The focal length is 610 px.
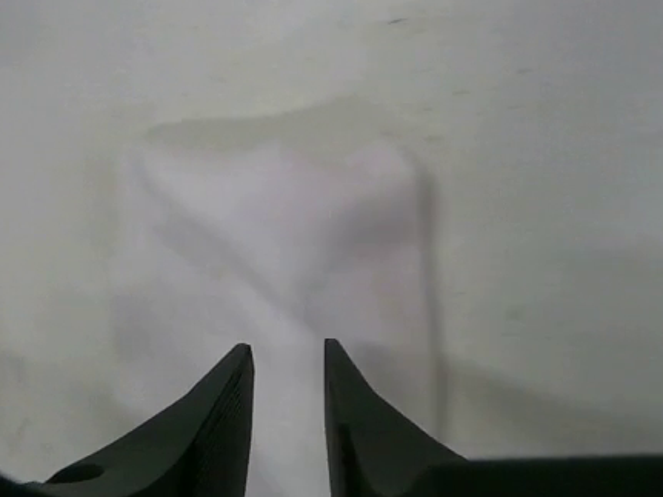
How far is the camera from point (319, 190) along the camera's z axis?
0.692 feet

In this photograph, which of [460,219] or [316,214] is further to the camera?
[316,214]

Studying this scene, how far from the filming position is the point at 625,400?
5.71 inches

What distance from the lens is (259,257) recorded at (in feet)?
0.766

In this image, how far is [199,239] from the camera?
261mm

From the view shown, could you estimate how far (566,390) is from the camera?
15.5cm

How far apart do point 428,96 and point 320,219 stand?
56mm

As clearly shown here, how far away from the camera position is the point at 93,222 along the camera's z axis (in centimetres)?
32.9

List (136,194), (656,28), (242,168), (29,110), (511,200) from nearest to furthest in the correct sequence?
(656,28)
(511,200)
(242,168)
(136,194)
(29,110)

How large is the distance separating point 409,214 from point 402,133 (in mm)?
25

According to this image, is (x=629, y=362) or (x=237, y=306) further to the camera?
(x=237, y=306)

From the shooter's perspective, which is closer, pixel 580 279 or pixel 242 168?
pixel 580 279

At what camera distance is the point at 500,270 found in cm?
16.6

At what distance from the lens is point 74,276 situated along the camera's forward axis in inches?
13.71

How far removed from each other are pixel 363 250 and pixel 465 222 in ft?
0.125

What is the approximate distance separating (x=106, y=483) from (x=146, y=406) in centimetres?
24.7

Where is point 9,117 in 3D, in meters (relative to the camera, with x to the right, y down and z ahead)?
(-0.219, -0.089, 0.406)

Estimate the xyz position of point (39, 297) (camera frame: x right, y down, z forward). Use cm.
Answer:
(-19.2, 3.2, 38.7)

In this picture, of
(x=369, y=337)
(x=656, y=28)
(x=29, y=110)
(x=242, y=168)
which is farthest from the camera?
(x=29, y=110)

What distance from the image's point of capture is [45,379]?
0.388m

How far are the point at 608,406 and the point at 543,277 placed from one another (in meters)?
0.035

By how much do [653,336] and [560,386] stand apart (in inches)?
1.04

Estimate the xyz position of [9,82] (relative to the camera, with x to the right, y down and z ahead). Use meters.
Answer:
(-0.217, -0.112, 0.402)
